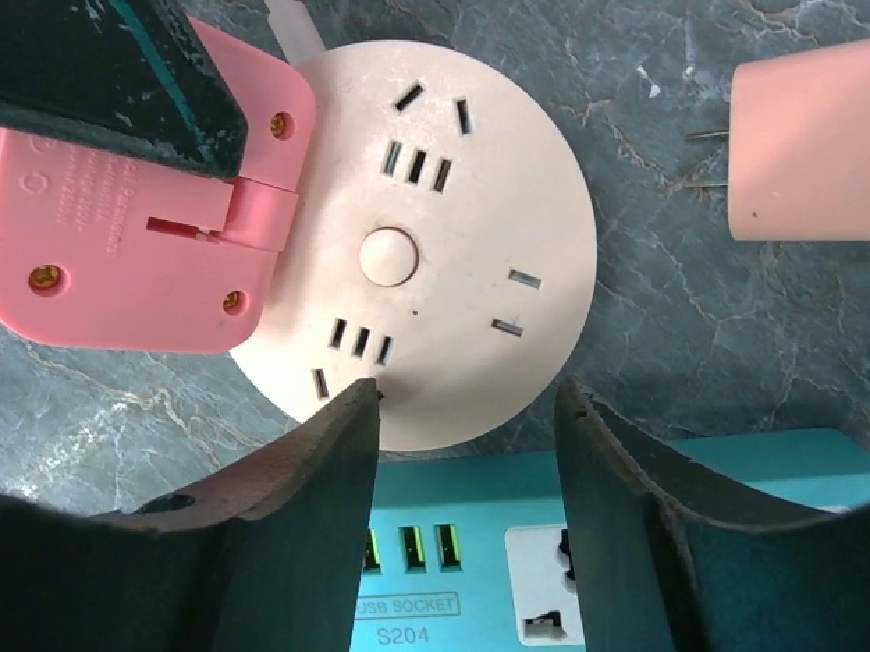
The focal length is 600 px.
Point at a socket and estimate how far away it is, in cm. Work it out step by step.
Location: (432, 289)
Endpoints: (382, 449), (473, 61)
Size in pixels = √((473 − 382)² + (449 − 61)²) = 399 px
True size ≈ 9.8 cm
Depth = focal length × true size ÷ size in pixels = 600 × 9.8 ÷ 399 = 14.7 cm
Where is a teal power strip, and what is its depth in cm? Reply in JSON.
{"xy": [436, 602], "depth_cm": 15.8}
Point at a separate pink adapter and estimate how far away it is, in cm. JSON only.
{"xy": [120, 248], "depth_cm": 11.4}
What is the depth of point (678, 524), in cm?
6.1
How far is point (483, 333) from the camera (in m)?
0.148
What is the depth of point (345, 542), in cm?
10.7
